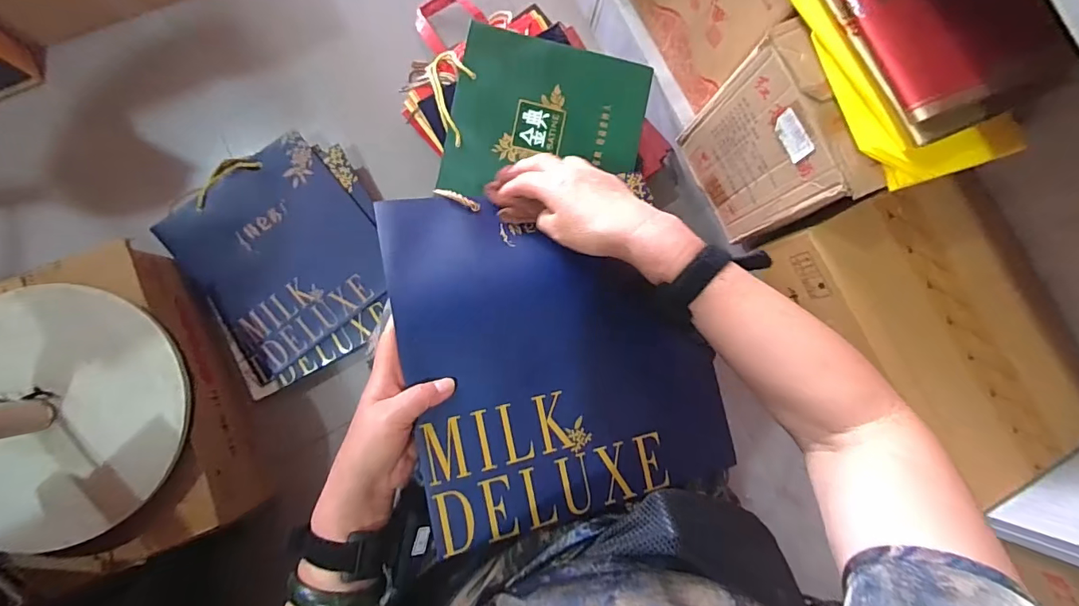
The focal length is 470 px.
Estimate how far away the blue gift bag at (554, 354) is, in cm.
43.5
